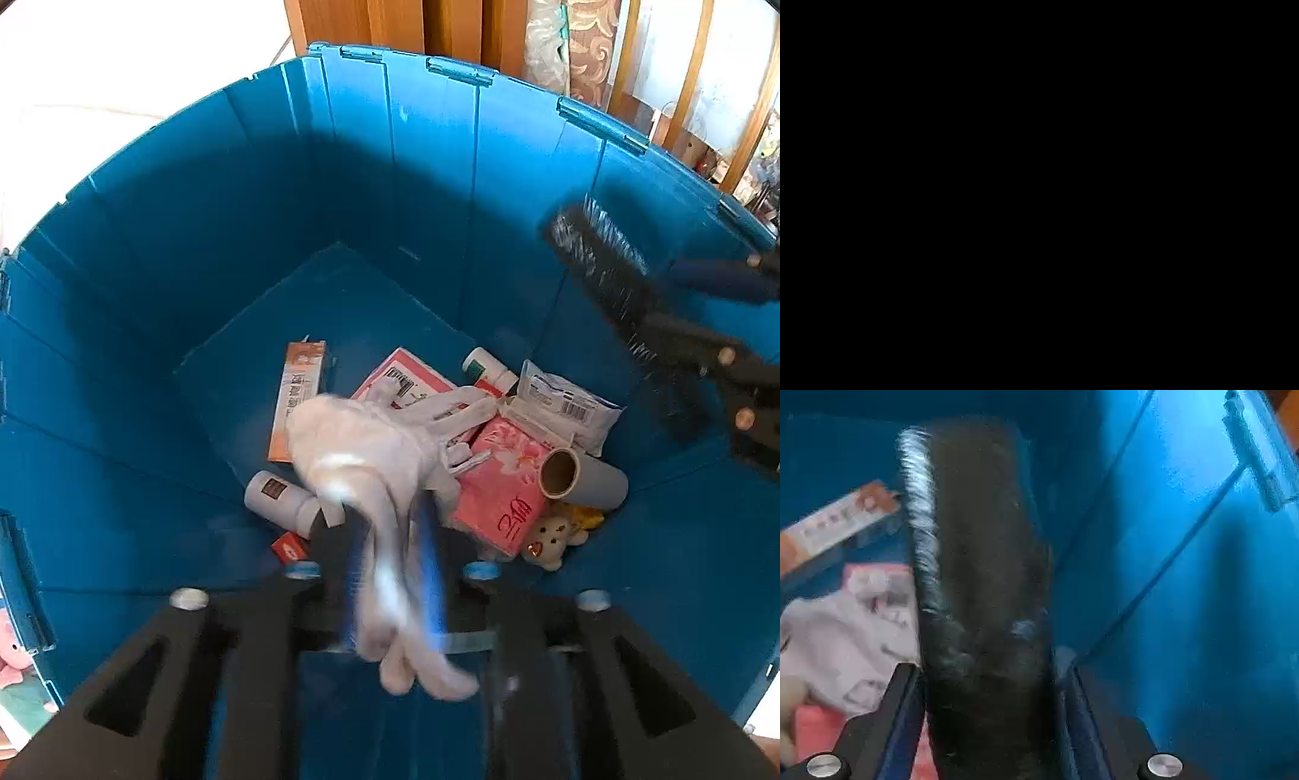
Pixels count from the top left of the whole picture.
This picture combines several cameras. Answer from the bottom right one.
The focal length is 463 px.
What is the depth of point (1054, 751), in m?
0.110
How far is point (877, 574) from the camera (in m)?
0.373
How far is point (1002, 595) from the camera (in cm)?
11.0
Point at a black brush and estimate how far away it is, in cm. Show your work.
Location: (983, 614)
Edge pixels: (924, 682), (1053, 668)
Size in the image = √((1053 - 924)² + (682 - 668)²) = 130 px
Real size ≈ 3.2 cm
Distance from the camera = focal length · real size / size in the image = 463 · 3.2 / 130 = 11.4 cm
